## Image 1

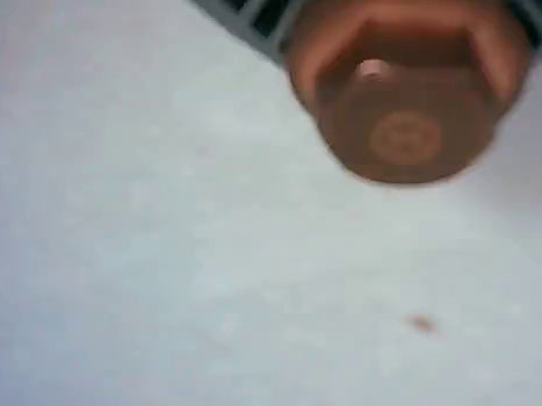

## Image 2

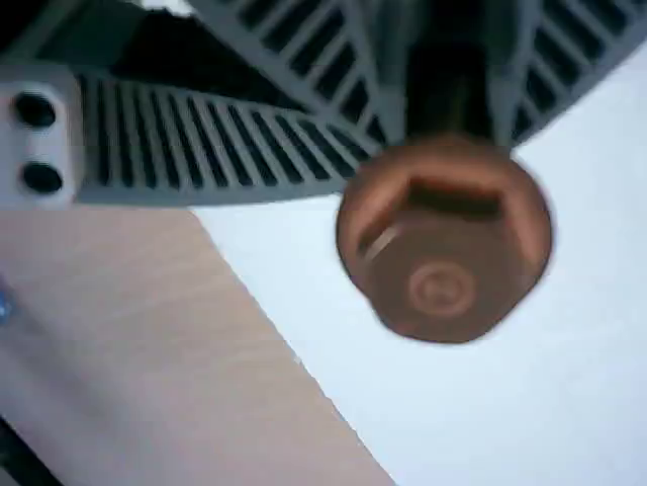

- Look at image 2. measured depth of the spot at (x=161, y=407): 8.4 inches
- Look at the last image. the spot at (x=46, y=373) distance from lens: 8.0 inches
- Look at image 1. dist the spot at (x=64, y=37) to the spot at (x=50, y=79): 0.4 inches
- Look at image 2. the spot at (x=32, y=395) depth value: 7.7 inches
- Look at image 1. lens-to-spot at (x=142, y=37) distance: 5.2 inches
